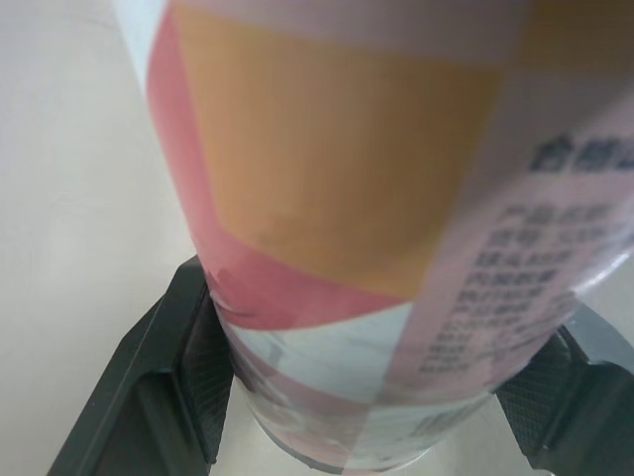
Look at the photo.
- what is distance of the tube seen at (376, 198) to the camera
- I'd estimate 4.2 cm.
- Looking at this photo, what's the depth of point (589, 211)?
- Around 4.4 cm.
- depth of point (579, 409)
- About 6.1 cm.
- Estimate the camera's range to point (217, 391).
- I'd estimate 6.8 cm.
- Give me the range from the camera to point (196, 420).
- Close to 6.2 cm.
